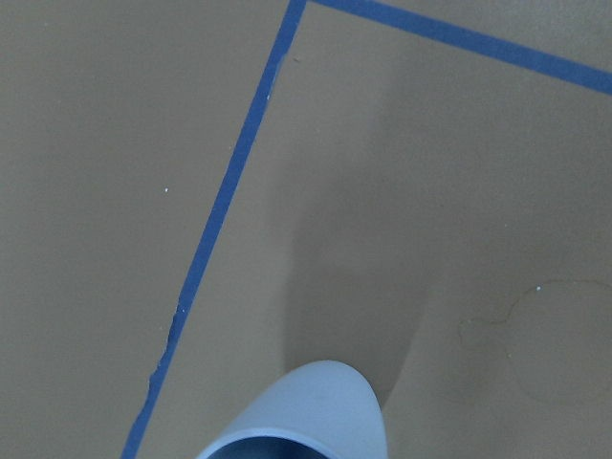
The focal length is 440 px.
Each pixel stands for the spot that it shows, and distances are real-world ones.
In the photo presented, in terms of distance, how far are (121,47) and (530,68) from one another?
0.783 feet

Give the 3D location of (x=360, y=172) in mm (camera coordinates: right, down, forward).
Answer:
(31, -31, 248)

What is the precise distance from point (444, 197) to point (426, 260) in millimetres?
36

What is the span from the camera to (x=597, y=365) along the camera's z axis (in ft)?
0.74

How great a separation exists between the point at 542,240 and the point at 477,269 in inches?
1.39

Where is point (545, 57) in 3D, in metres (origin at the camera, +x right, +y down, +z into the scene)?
(0.121, -0.086, 0.222)

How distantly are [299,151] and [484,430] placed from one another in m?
0.19

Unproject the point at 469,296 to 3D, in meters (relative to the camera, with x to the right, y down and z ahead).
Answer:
(0.088, 0.037, 0.240)

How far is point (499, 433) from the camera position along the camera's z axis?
0.791 ft

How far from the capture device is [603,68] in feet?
0.71

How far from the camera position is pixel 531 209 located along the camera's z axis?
22.9 cm

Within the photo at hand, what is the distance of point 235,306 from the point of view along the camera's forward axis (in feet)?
0.89

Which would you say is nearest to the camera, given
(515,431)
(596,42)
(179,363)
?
(596,42)

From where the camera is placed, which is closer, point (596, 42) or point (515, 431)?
point (596, 42)

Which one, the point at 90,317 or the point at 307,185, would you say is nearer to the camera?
the point at 307,185

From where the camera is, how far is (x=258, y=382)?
27.3 cm

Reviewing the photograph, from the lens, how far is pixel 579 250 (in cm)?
22.5

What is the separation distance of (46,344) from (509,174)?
31.9 cm

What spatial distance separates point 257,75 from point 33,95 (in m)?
0.16

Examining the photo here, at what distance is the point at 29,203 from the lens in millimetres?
304

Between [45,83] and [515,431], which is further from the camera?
[45,83]

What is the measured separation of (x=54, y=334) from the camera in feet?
1.01

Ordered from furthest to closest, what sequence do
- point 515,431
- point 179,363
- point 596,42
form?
1. point 179,363
2. point 515,431
3. point 596,42
